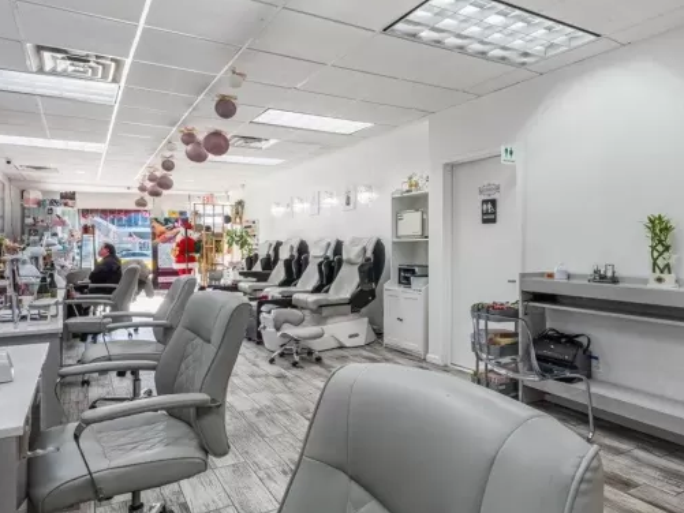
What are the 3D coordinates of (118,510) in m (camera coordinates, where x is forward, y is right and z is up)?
(2.56, -1.19, -1.35)

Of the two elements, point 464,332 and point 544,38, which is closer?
point 544,38

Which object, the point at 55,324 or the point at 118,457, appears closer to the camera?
the point at 118,457

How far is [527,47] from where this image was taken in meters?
3.73

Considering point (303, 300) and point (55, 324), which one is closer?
point (55, 324)

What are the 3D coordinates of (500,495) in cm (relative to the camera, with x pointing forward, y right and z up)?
(72, 24, -36)

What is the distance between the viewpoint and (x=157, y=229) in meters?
14.1

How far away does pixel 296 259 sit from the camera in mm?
8089

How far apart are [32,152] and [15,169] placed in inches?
102

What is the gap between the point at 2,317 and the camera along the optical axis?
11.2 feet

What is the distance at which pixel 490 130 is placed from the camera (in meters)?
4.72

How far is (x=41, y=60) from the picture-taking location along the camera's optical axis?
4.05 m

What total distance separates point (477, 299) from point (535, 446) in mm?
4537

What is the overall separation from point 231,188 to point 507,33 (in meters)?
10.9

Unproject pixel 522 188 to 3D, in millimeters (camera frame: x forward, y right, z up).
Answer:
(4386, 1690, 637)

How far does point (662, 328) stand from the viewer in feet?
11.0

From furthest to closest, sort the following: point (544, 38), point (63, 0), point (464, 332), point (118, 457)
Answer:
1. point (464, 332)
2. point (544, 38)
3. point (63, 0)
4. point (118, 457)

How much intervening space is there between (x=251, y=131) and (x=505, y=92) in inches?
133

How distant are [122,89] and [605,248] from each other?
4.67 m

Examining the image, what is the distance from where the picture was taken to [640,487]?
2.70 m

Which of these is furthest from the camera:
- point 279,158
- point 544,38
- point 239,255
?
point 239,255

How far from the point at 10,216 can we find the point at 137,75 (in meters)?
9.40

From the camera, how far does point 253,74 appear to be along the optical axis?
4.24 meters
